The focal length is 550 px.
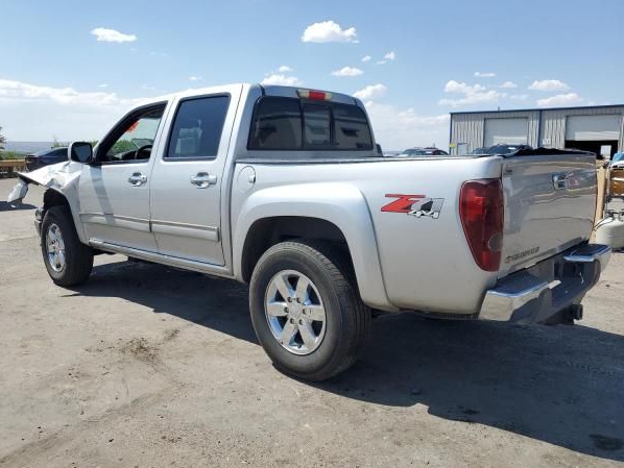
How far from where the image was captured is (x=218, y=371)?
382 centimetres

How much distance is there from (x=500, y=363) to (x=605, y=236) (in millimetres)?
4628

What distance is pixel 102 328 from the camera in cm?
474

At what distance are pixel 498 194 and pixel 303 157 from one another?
6.90 feet

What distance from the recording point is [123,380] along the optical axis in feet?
12.0

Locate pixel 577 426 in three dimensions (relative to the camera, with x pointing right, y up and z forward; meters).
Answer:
(1.46, -1.06, 3.03)

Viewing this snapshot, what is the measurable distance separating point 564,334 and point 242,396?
273cm

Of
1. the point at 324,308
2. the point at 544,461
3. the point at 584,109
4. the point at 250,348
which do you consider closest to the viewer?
the point at 544,461

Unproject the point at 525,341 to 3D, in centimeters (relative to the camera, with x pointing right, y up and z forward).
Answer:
(170, -85, 438)

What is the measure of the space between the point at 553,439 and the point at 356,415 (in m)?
1.06

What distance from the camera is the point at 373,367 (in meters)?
3.88

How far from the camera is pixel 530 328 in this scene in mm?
4651

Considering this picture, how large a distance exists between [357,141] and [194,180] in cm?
177

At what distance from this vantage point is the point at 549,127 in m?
41.0

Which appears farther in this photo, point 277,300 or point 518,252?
point 277,300

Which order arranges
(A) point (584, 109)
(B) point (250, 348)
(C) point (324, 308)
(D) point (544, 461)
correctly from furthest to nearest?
(A) point (584, 109) > (B) point (250, 348) > (C) point (324, 308) > (D) point (544, 461)

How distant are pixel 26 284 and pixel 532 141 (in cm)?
4102

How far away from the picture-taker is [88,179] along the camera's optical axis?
5525 millimetres

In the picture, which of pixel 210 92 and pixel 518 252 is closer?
pixel 518 252

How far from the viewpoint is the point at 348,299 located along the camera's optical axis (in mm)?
3297

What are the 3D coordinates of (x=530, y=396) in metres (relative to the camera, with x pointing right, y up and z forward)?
(1.35, -1.00, 3.41)

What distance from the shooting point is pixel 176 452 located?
281cm

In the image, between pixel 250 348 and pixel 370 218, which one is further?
pixel 250 348
